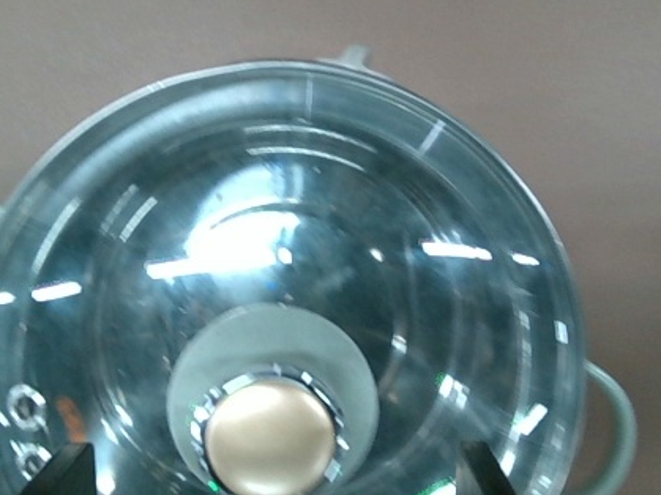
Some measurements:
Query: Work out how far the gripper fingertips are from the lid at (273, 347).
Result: approx. 4.2 centimetres
